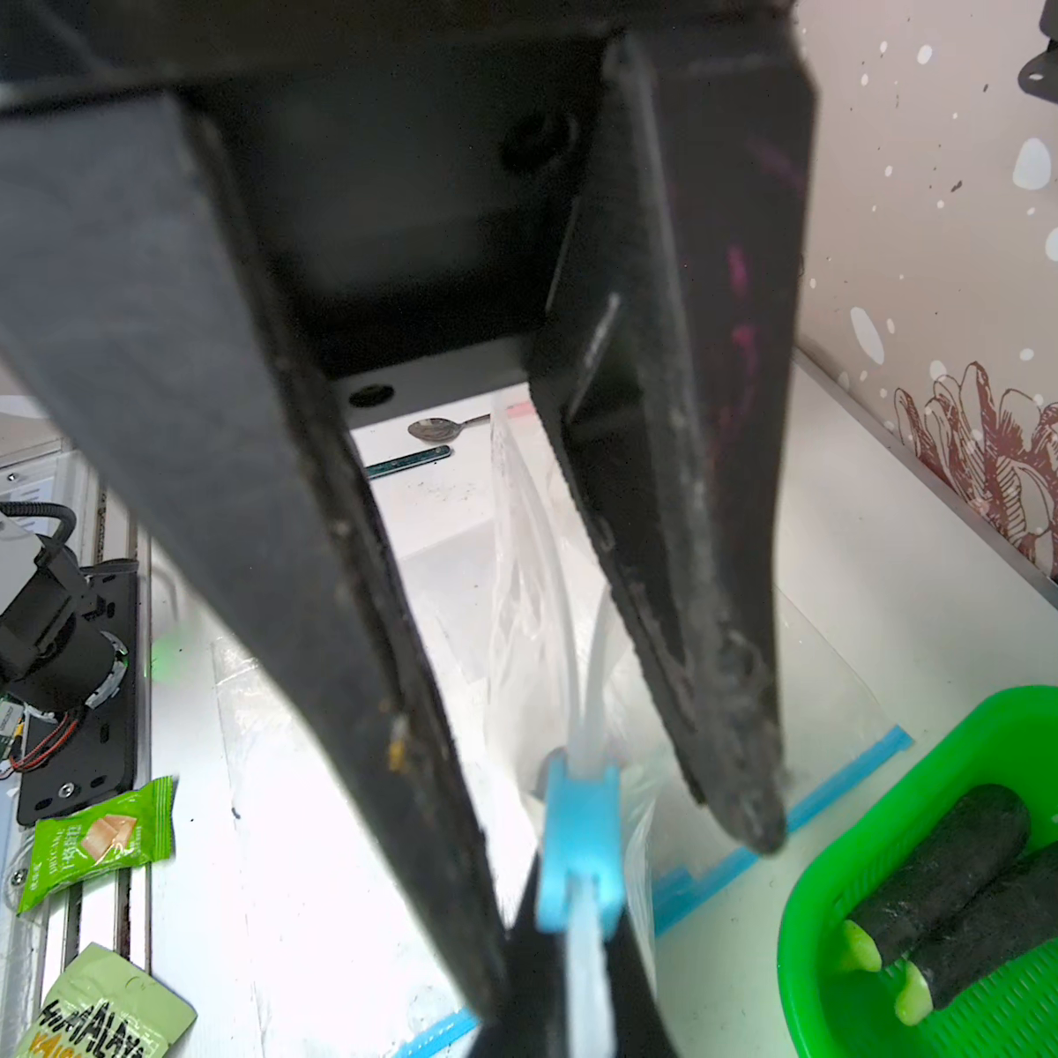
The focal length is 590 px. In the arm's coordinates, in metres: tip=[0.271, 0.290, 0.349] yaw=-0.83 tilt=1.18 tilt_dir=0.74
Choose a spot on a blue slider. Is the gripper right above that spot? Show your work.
Blue slider: pixel (580, 843)
Going straight down, the gripper lands at: (578, 1020)
Gap right in the image ~ 0.001 m
Gap up in the image ~ -0.004 m
Image right, in the arm's axes = (cos(yaw), sin(yaw)) = (cos(-0.83), sin(-0.83)) = (0.675, -0.738)
Image up, in the arm's axes = (-sin(yaw), cos(yaw)) = (0.738, 0.675)
Move = gap right * image right + gap up * image up = 0.001 * (0.675, -0.738) + (-0.004) * (0.738, 0.675) = (-0.002, -0.003) m
Goal = tip + move = (0.271, 0.290) + (-0.002, -0.003) = (0.269, 0.287) m
Length of the move = sqrt((-0.002)**2 + (-0.003)**2) = 0.004 m
Lined up (within 0.02 m)? 0.004 < 0.02, so yes
